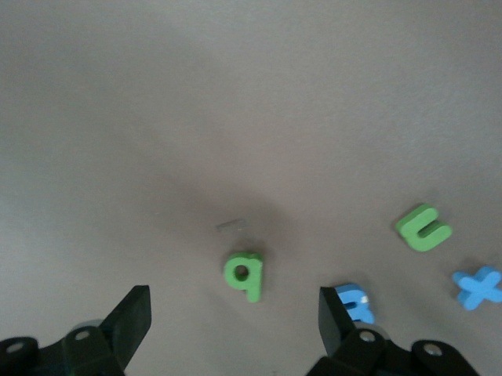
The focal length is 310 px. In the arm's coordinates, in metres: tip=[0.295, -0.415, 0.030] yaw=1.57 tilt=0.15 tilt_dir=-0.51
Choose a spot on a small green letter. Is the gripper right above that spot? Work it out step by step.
Small green letter: at (241, 281)
Going straight down, the gripper lands at: (241, 273)
Offset right in the picture ~ 0.000 m
Offset up in the picture ~ -0.004 m
Picture right, in the arm's axes = (cos(yaw), sin(yaw)) = (cos(1.57), sin(1.57)) = (0.001, 1.000)
Picture up, in the arm's axes = (-sin(yaw), cos(yaw)) = (-1.000, 0.001)
Move = offset right * picture right + offset up * picture up = 0.000 * (0.001, 1.000) + (-0.004) * (-1.000, 0.001) = (0.004, 0.000) m
Goal = tip + move = (0.295, -0.415) + (0.004, 0.000) = (0.299, -0.415) m
Distance to move = sqrt(0.004**2 + 0.000**2) = 0.004 m
Lined up (within 0.02 m)? 0.004 < 0.02, so yes
